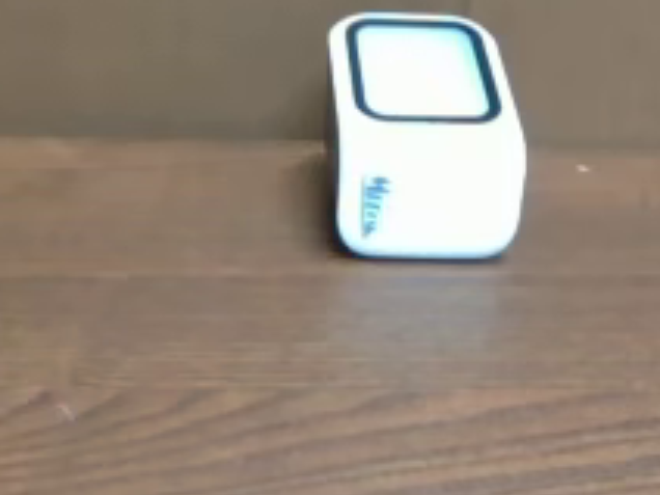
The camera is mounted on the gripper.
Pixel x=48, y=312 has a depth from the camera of 44.2 cm.
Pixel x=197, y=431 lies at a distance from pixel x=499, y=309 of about 16.5 cm.
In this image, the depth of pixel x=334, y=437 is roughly 38.5 cm.
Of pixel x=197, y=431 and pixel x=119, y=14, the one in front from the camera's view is pixel x=197, y=431.
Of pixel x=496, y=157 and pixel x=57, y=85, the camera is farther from pixel x=57, y=85.
